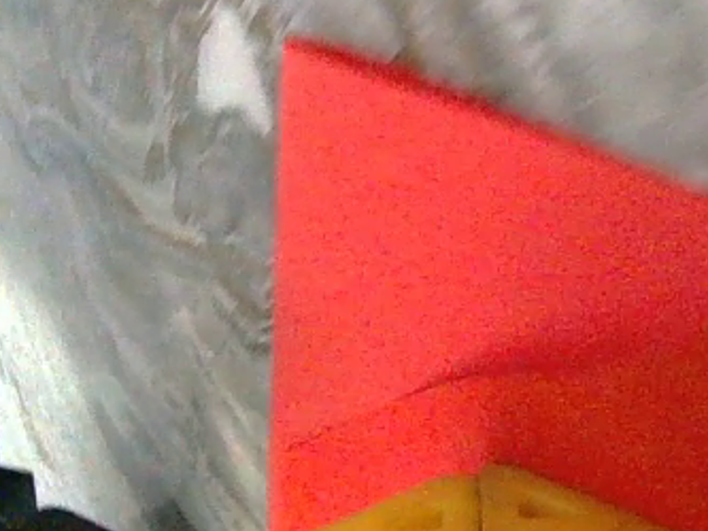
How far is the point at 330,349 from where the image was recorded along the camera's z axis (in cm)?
11.4

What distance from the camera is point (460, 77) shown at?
0.088 m

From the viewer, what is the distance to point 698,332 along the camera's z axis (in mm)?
67

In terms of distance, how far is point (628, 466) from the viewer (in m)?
0.076

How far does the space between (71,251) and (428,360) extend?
0.413 feet

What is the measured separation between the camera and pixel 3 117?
222 millimetres

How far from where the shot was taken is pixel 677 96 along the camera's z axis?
0.067 m

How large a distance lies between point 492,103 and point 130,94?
9.2cm

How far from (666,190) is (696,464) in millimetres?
24

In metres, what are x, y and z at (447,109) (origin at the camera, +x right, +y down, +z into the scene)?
(0.010, -0.016, 0.085)

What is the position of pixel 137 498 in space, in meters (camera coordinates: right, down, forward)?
(-0.048, 0.052, 0.200)

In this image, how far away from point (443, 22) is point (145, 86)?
0.078 m

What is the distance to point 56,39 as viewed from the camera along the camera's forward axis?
0.595 ft

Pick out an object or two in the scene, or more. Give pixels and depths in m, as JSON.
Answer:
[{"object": "paper", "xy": [492, 262], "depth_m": 0.086}]

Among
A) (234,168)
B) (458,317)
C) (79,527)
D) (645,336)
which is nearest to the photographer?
(645,336)

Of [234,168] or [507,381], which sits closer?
[507,381]

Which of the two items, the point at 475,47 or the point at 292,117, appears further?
the point at 292,117

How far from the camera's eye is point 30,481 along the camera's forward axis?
0.639 ft
